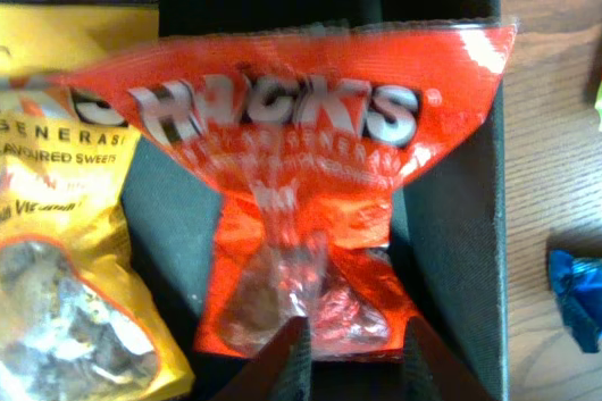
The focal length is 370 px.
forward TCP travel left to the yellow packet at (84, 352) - 0.5 inches.
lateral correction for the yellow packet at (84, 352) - Left.
